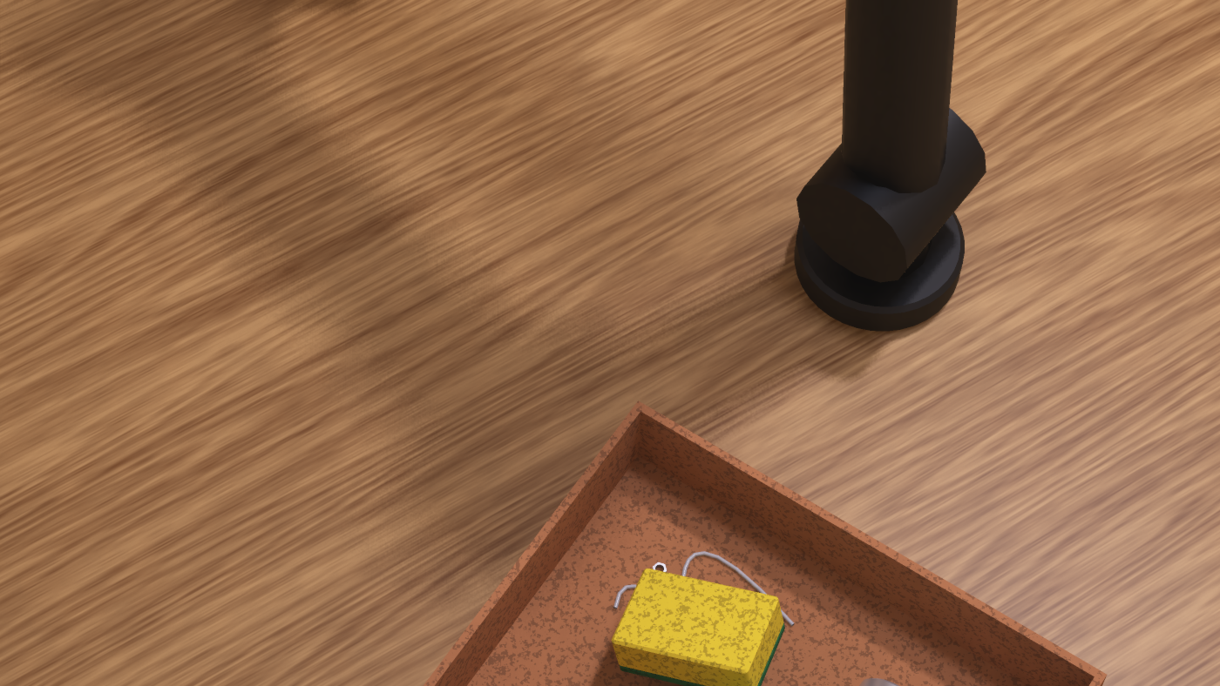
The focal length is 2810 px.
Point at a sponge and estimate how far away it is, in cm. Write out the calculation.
Pixel: (697, 632)
Edges: (622, 617), (775, 650)
Apparent span = √((775 − 622)² + (650 − 617)²) = 157 px
Real span ≈ 11.3 cm
Distance = focal length × real span / apparent span = 2810 × 11.3 / 157 = 202.2 cm
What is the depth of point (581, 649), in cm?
209.0
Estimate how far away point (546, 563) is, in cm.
209.6
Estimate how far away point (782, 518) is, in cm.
210.7
